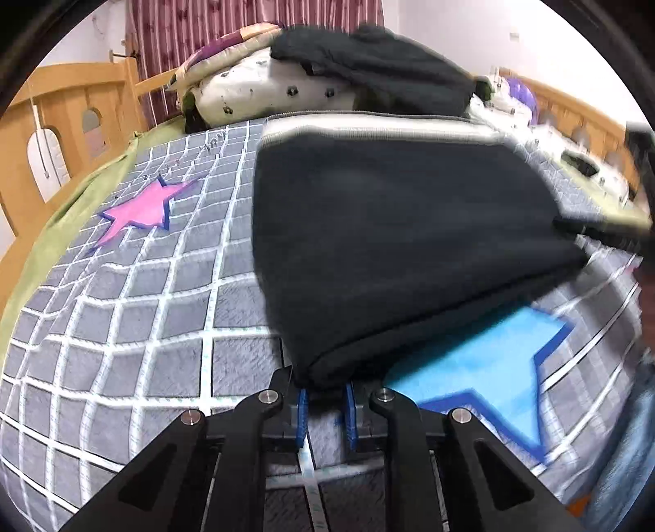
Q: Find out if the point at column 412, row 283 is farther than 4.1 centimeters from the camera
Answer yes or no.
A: yes
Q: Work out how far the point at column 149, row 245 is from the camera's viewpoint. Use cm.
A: Roughly 19.3 centimeters.
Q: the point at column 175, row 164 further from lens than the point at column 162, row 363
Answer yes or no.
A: yes
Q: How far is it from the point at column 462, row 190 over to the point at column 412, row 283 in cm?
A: approx 13.1 centimeters
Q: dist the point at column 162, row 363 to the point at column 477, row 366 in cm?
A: approx 16.7 centimeters
